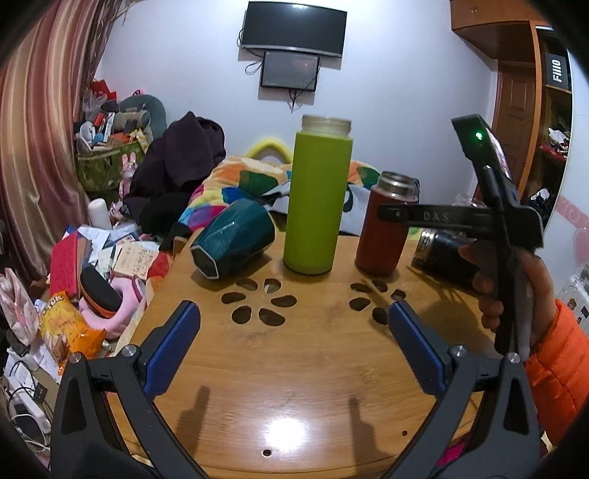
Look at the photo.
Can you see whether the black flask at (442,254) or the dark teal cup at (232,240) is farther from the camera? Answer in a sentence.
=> The black flask is farther.
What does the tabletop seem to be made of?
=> Wood
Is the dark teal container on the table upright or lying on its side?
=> Lying on its side
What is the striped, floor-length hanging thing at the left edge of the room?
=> A curtain
